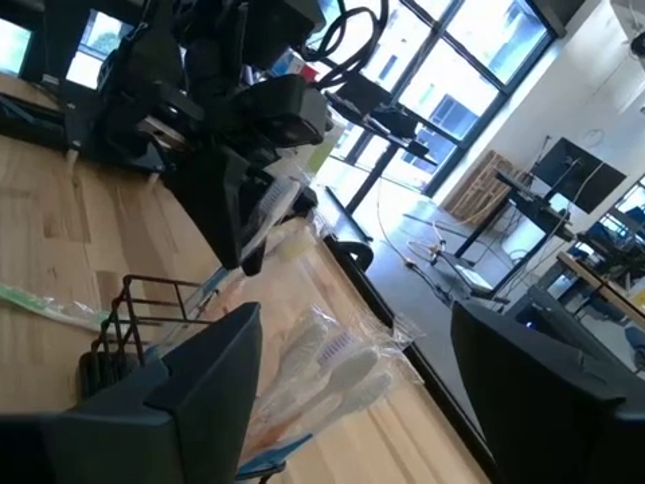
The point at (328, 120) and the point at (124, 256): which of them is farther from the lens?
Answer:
the point at (124, 256)
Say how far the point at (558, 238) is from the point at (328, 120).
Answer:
3.602 meters
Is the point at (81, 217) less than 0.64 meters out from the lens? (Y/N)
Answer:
Y
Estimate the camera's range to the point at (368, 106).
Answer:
2.835 meters
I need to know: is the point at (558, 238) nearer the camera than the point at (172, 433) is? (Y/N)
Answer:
N
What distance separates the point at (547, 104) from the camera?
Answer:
4.640 meters
